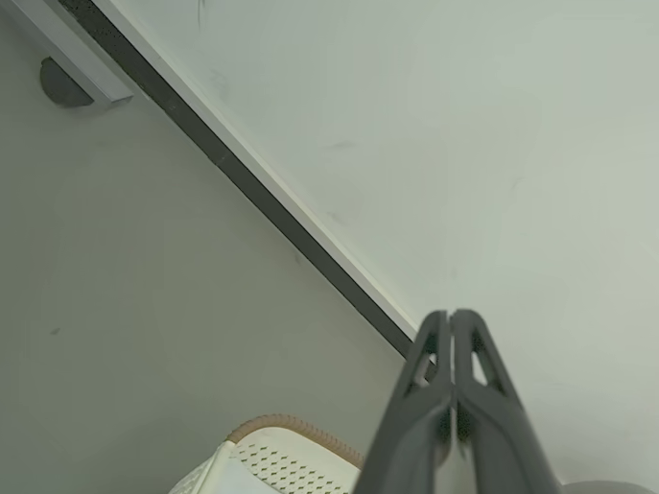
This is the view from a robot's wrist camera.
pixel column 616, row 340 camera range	71.4 cm
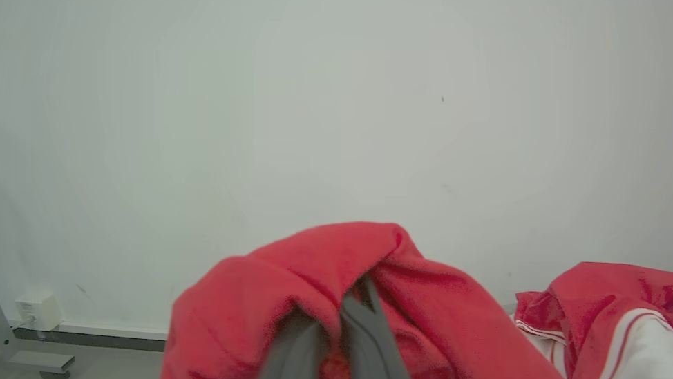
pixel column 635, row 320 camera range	23.2 cm
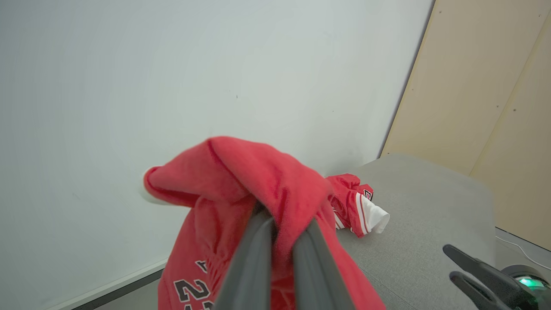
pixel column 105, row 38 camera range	38.7 cm
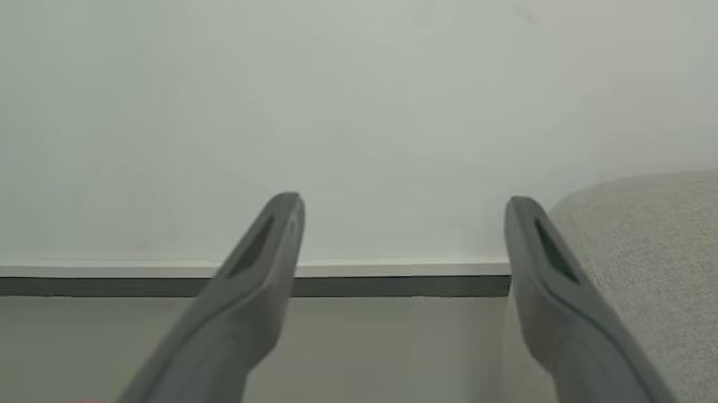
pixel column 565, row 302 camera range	7.8 cm
